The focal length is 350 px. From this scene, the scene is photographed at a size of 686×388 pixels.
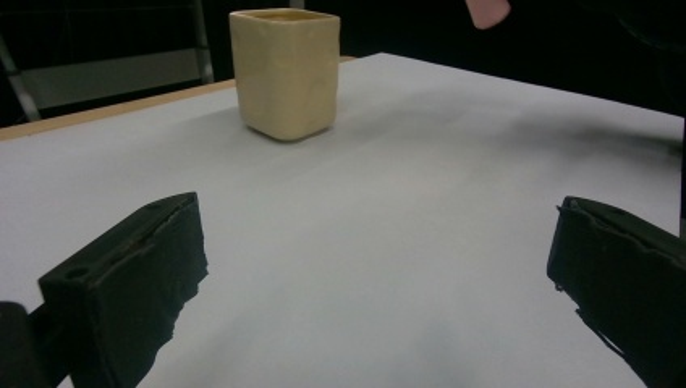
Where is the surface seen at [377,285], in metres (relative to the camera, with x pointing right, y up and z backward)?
(0.021, -0.052, -0.199)

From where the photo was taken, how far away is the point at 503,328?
0.178 metres

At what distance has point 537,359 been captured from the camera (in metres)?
0.165

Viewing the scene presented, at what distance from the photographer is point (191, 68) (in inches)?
69.30

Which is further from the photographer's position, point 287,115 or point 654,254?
point 287,115

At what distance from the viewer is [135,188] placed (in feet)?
0.883

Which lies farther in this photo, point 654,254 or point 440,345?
point 440,345

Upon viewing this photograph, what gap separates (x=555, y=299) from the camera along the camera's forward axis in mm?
196

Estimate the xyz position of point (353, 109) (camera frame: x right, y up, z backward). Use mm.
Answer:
(15, 105, -438)

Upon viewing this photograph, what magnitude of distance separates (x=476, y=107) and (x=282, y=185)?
312mm

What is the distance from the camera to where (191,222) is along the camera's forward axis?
85 mm

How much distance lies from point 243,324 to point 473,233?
16.0 centimetres

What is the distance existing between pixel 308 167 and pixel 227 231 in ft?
0.339

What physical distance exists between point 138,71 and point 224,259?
5.725 feet

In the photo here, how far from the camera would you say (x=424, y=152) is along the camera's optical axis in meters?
0.343

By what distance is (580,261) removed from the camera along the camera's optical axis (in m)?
0.080

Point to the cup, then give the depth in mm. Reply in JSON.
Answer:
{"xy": [285, 71], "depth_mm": 307}

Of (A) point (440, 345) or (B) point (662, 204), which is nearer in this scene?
(A) point (440, 345)
